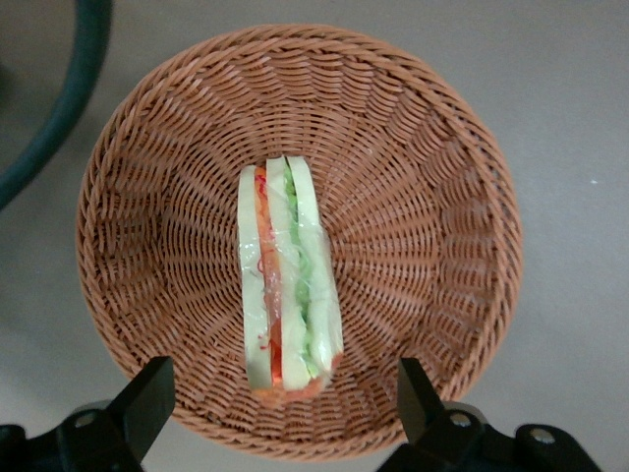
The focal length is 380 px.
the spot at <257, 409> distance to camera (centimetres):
29.3
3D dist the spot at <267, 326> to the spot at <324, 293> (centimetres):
3.5
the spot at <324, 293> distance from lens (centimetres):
20.6
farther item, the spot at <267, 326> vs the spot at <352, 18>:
spot at <352, 18>
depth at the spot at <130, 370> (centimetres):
27.5
